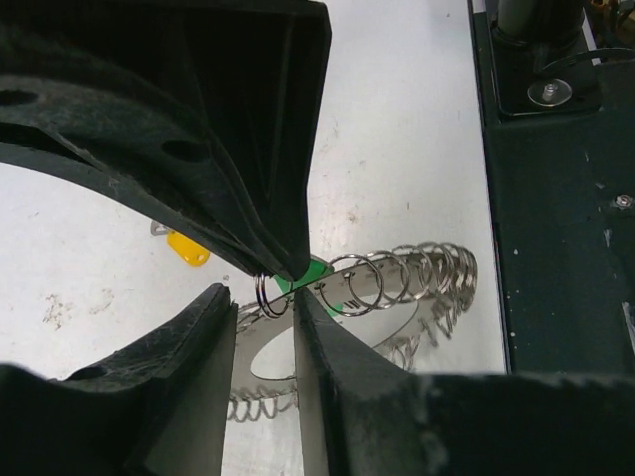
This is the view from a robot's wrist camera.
Guess how far point <510, 256> is from the lens. Tell me briefly.
Roughly 303 mm.
Compute the depth of point <356, 26> in camera coordinates. Tell me briefly.
465 mm or so.
Which is farther from the spot the photo was taken from, point <338, 381> or point <519, 227>? Answer in a sentence.
Point <519, 227> sits farther back.
What's the camera depth reading for point <453, 165>? Tell me briefly.
Approximately 350 mm.
From the camera, how far is point <591, 167>? Tell me briefly.
About 324 mm.
I'd like the distance from the camera to point <123, 176>. Tell me briefly.
Depth: 80 mm.
